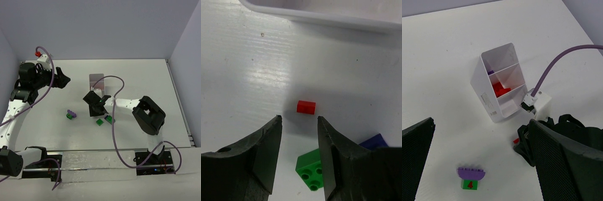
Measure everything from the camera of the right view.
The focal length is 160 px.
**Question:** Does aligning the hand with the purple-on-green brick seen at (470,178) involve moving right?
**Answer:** No.

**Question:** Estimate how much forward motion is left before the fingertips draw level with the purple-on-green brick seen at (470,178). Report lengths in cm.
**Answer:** 1.7 cm more.

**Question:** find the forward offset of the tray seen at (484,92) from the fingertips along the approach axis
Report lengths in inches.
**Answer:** Roughly 7.8 in.

